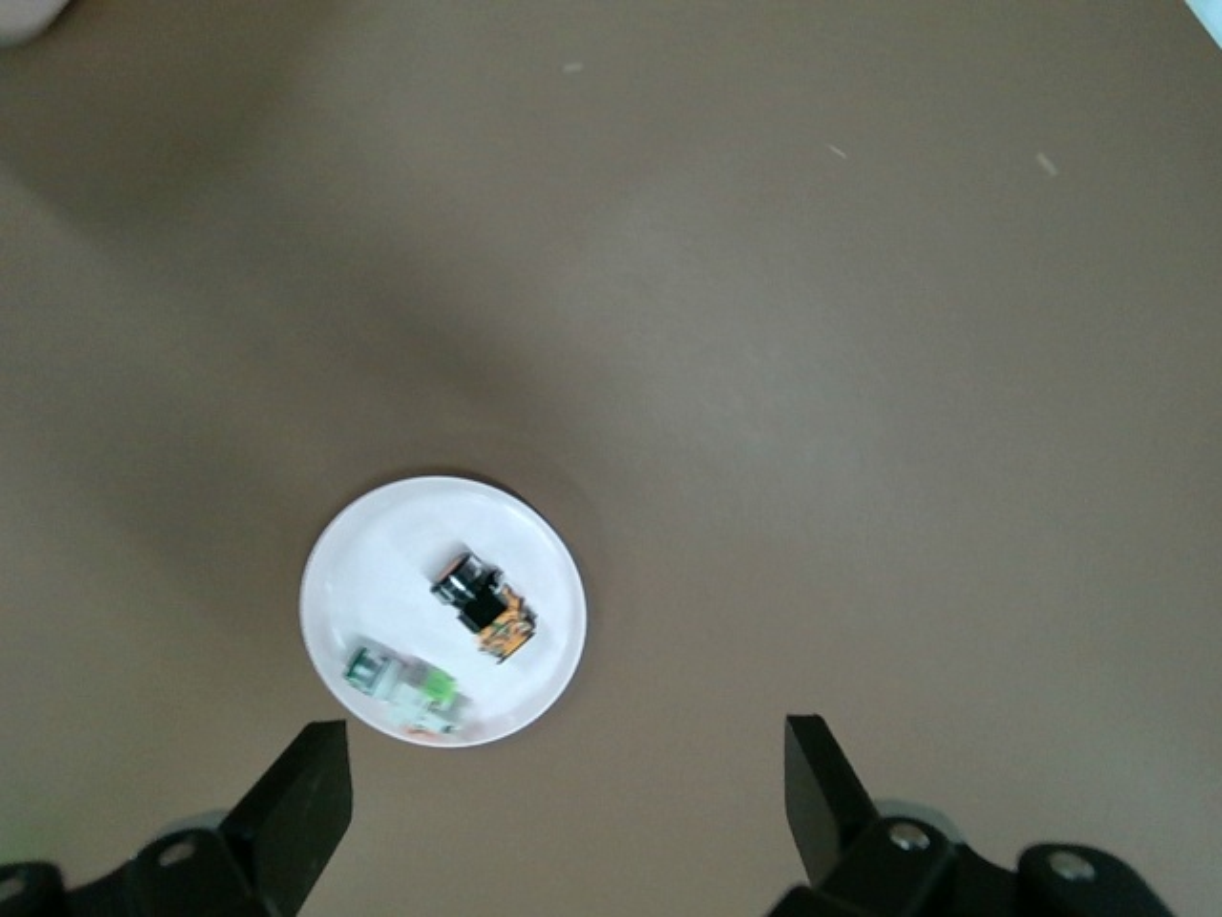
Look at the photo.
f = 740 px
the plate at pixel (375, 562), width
7.2 inches
